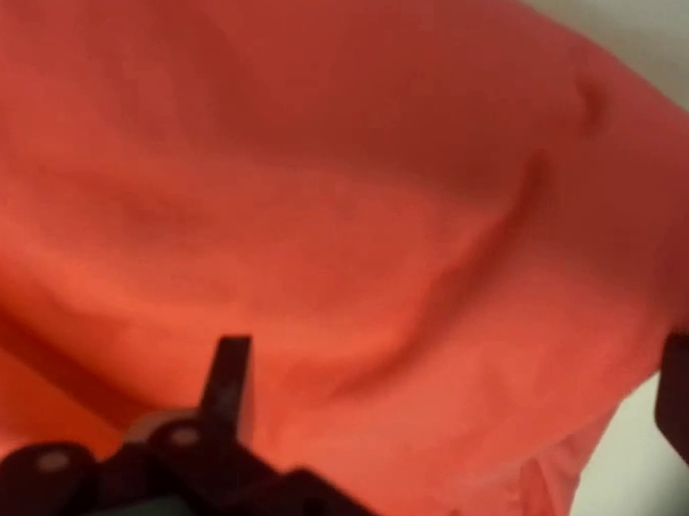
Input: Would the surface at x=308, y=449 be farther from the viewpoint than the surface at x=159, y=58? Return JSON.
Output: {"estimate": true}
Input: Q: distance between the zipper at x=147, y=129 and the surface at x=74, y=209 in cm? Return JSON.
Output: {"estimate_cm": null}
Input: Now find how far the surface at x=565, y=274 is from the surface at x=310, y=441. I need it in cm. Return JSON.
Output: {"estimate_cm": 8.4}
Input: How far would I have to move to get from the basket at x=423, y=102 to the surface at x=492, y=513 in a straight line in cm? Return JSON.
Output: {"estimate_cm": null}
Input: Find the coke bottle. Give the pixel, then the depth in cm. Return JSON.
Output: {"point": null, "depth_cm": null}
